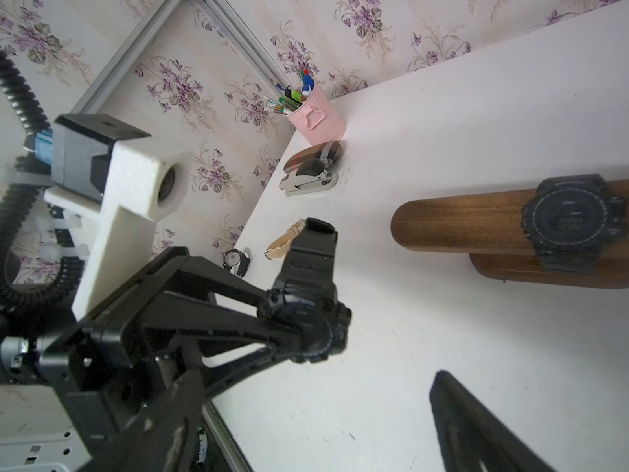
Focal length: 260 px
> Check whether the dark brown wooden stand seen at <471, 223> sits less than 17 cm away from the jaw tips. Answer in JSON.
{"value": false}
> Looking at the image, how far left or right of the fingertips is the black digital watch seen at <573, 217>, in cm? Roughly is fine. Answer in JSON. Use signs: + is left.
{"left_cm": -18}
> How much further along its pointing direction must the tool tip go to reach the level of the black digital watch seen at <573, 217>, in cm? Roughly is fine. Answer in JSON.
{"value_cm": 11}
